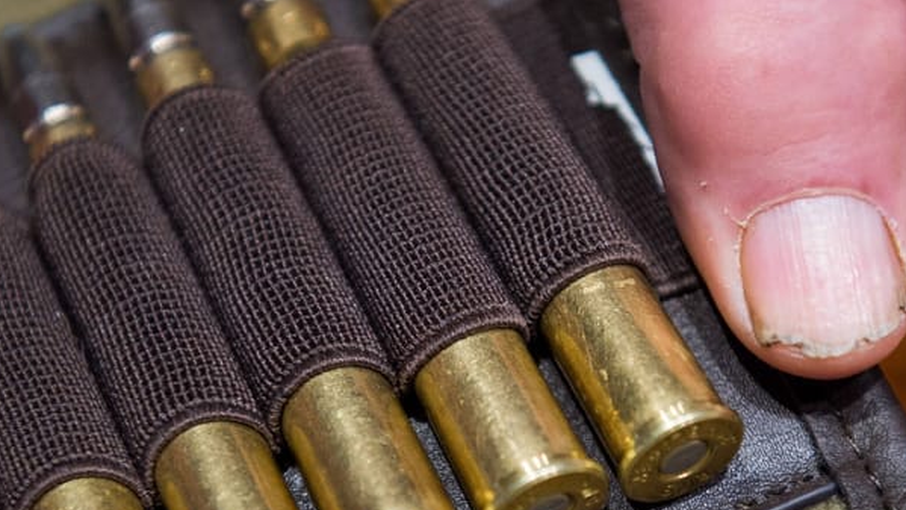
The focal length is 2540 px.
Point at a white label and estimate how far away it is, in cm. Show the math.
Position in the image: (617, 105)
Edge pixels: (580, 53), (664, 189)
Apparent size = √((664 − 580)² + (189 − 53)²) = 160 px
Real size ≈ 1.7 cm
Distance from the camera = focal length × real size / apparent size = 2540 × 1.7 / 160 = 27.0 cm
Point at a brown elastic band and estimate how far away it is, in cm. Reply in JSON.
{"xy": [9, 354], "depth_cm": 25.6}
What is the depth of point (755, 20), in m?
0.252
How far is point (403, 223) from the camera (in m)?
0.258
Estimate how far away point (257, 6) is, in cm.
28.1
